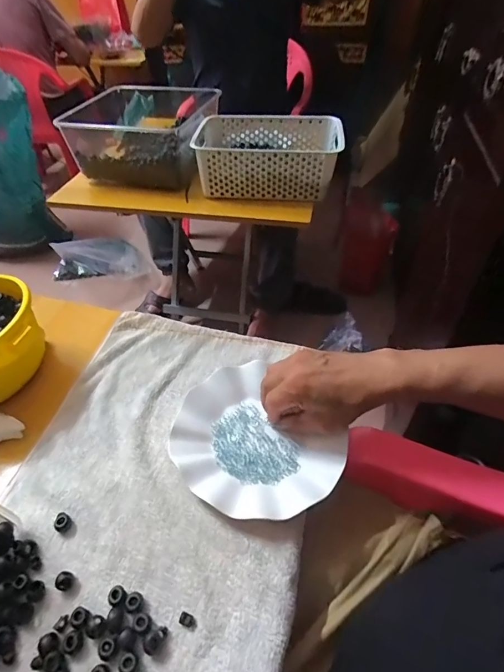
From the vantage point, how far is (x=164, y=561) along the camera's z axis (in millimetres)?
355

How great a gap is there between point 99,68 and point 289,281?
179.9 cm

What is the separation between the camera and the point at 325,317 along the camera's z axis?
126.0 centimetres

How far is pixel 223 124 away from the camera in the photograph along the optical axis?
0.90 meters

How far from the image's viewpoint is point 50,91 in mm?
1584

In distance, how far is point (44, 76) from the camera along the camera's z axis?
1.54 m

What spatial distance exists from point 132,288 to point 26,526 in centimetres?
120.4

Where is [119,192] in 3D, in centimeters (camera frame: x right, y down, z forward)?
(-30.9, -33.5, 89.0)

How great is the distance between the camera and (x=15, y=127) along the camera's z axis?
1313mm

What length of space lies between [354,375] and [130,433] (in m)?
0.25

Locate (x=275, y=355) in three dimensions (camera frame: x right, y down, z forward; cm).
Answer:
(3.1, 2.6, 52.9)

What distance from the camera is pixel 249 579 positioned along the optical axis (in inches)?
13.65

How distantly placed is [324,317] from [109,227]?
108.1 cm

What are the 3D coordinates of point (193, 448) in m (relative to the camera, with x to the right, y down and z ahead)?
(-0.063, 0.120, 0.419)

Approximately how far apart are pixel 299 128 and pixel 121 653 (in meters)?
0.95

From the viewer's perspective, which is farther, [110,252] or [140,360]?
[110,252]

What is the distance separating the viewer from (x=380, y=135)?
1.34m

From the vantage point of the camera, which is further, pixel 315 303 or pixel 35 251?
pixel 35 251

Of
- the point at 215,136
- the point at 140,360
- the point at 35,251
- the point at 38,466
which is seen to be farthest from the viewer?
the point at 35,251

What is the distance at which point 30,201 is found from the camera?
1.42 meters

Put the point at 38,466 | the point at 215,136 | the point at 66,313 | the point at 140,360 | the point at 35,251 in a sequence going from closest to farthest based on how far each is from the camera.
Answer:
the point at 38,466, the point at 140,360, the point at 66,313, the point at 215,136, the point at 35,251

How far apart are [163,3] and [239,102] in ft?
1.35
